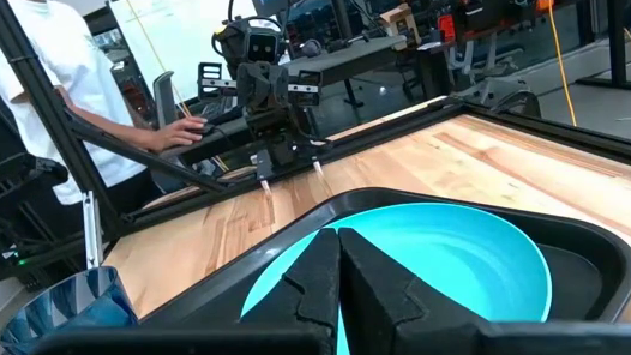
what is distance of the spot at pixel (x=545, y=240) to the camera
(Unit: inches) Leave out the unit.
14.5
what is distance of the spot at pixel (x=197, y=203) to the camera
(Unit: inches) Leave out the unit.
30.9
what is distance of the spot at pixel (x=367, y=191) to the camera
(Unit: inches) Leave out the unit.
21.7
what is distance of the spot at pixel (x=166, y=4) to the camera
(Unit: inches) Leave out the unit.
130.3
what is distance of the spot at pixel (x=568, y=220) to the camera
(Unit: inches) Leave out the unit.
14.1
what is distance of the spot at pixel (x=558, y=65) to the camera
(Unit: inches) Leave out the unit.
153.2
